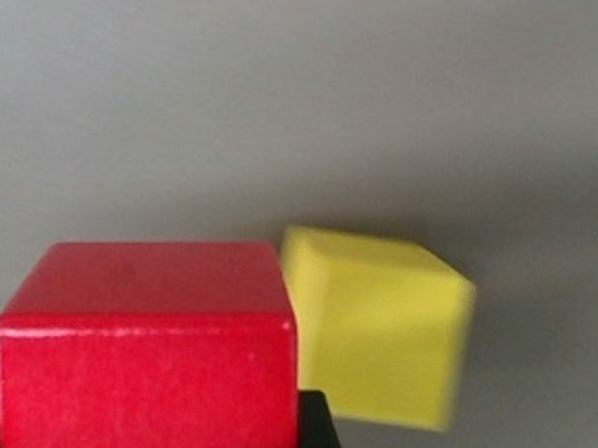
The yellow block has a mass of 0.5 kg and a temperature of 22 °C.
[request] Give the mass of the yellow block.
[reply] 0.5 kg
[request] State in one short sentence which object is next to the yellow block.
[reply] A red block is next to the yellow block.
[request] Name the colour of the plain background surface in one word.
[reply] Grey
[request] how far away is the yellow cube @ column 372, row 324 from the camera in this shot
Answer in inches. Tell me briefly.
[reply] Roughly 10.0 in from the viewpoint.
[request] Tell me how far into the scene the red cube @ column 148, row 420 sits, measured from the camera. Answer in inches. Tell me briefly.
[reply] 5.3 in, roughly.
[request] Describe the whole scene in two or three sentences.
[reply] A shiny red block fills the lower left of the view, with a blurry yellow block just to its right. A small dark object is partly visible at the bottom edge between them. The background is a plain grey surface with soft shadows.
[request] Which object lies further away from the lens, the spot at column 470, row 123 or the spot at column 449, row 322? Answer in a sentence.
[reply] I'd go with the spot at column 470, row 123.
